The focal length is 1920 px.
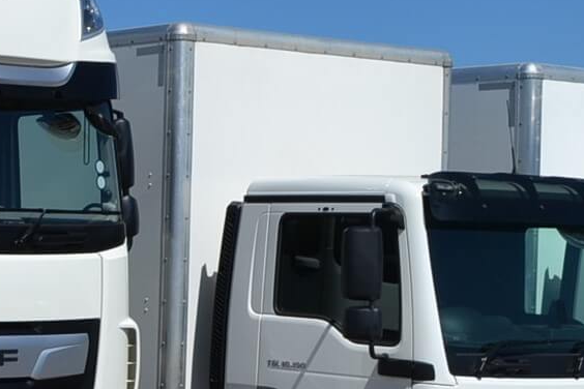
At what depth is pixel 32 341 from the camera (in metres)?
9.75

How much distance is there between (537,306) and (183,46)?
98.4 inches

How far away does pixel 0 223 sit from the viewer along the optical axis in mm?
9611

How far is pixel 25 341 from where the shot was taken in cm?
972

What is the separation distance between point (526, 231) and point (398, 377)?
110 centimetres

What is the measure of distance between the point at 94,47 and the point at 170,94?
0.85 meters

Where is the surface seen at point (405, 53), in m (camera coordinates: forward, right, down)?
(12.08, 0.70, -0.88)

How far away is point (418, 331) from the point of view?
10.1 m

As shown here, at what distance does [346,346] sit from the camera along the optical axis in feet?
34.0

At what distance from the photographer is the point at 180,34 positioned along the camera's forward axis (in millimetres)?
11028

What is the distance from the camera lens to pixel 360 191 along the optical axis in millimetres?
10452

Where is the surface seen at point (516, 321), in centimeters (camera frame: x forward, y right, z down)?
(1034, 120, 68)

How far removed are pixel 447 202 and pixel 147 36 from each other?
2.18 m

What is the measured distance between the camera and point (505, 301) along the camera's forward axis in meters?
10.3

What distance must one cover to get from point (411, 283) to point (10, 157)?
7.20 ft

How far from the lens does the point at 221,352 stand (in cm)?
1113

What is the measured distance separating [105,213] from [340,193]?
4.39 ft

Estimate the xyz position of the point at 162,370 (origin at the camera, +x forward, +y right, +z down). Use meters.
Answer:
(11.07, -0.75, 1.02)
